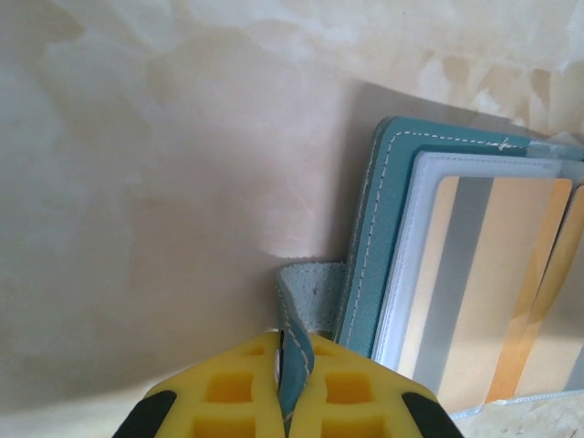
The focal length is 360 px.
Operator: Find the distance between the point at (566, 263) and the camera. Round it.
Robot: ~0.12 metres
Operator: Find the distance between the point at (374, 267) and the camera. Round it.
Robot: ~0.09 metres
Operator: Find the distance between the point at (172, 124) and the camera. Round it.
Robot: ~0.07 metres
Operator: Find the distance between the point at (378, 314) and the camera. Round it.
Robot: ~0.10 metres
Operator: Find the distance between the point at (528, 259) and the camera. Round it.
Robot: ~0.11 metres
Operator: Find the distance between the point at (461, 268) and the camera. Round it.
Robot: ~0.10 metres
